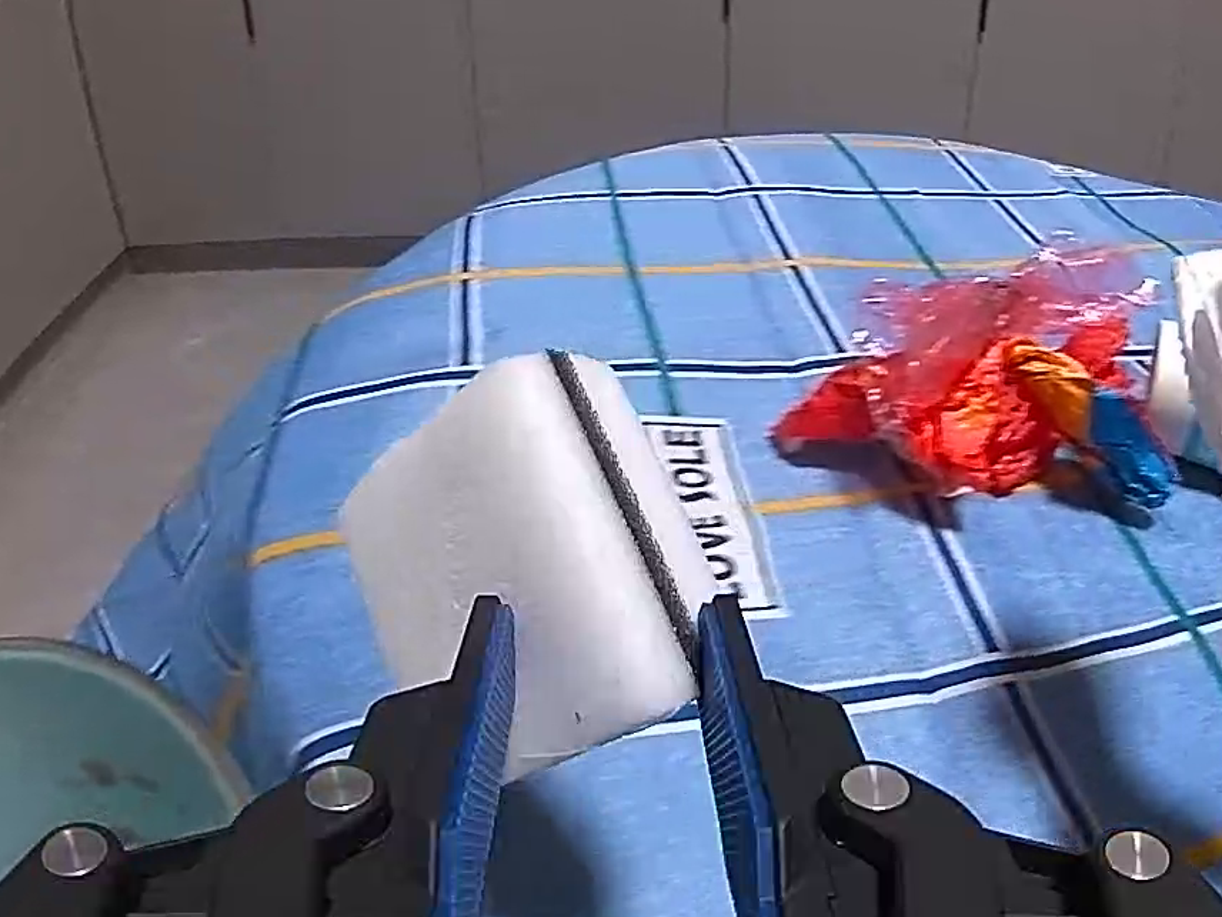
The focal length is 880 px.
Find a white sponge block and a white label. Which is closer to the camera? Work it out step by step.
White sponge block: at (500, 494), depth ≈ 12.7 cm
White label: at (698, 450), depth ≈ 31.7 cm
Depths: 12.7 < 31.7
Closer: white sponge block
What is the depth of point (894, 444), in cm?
29.5
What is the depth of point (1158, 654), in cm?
23.4
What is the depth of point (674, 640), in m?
0.117
